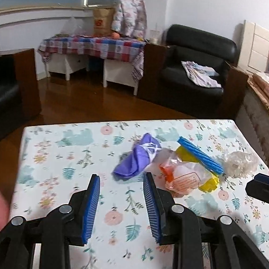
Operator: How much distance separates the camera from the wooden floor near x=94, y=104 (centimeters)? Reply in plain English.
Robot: From where the picture was taken, the wooden floor near x=94, y=104 is about 138 centimeters away.
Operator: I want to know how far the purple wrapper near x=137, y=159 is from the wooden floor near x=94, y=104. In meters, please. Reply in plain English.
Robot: Going straight from the purple wrapper near x=137, y=159 to the wooden floor near x=94, y=104 covers 1.23 meters.
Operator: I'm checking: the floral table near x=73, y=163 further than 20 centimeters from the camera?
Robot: Yes.
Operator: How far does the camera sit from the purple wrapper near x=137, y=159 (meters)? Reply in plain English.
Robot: The z-distance from the camera to the purple wrapper near x=137, y=159 is 0.24 meters.
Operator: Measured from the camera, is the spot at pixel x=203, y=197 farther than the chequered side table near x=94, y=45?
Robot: No.
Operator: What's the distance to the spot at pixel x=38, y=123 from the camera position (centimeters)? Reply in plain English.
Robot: Looking through the camera, the spot at pixel x=38, y=123 is about 107 centimeters away.
